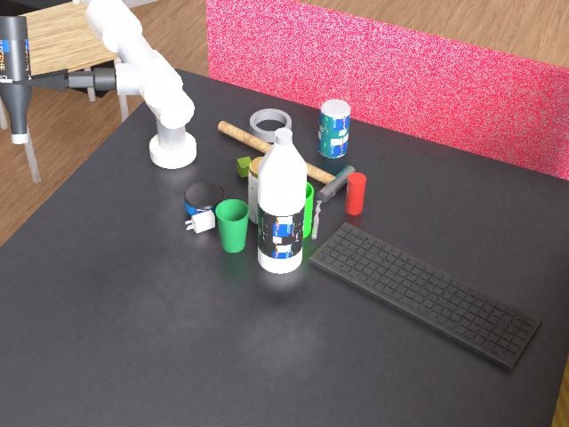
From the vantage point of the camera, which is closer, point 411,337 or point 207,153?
point 411,337

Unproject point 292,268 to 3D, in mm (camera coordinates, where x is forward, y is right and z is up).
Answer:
(1597, 16, -107)

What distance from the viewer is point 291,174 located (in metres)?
1.43

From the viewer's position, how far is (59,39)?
2.98m

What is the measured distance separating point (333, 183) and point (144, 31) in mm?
2414

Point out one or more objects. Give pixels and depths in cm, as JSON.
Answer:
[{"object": "bottle", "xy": [15, 71], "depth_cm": 148.8}, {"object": "hammer", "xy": [312, 170], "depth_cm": 178.3}]

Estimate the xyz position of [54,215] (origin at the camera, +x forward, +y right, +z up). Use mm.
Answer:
(1695, -475, -5)

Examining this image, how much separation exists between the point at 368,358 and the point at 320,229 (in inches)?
13.03

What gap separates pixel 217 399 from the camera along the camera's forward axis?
54.51 inches

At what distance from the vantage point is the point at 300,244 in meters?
1.57

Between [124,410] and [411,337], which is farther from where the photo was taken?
[411,337]

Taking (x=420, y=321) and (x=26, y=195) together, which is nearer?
(x=420, y=321)

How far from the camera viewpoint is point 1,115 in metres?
3.28

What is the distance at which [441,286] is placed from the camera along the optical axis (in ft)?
5.11

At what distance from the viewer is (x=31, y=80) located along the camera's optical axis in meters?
1.49

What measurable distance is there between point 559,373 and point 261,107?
3.065ft

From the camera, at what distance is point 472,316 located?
1508mm

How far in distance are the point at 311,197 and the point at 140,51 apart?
1.408 ft
